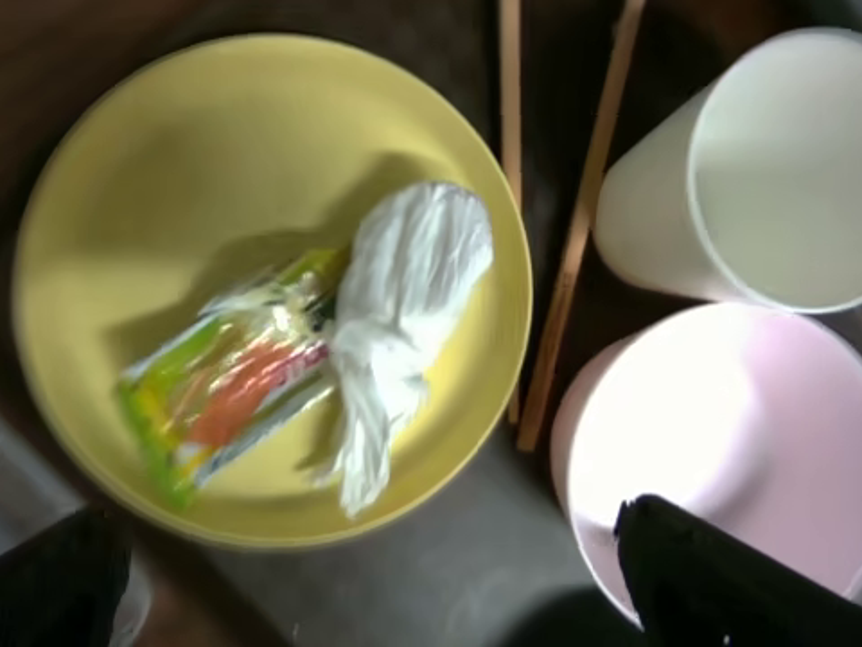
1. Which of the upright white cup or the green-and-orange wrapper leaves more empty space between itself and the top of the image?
the green-and-orange wrapper
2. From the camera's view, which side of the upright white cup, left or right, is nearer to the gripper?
left
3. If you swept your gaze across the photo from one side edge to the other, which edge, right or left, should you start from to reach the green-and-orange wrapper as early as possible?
left
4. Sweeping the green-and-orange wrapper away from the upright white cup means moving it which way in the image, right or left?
left
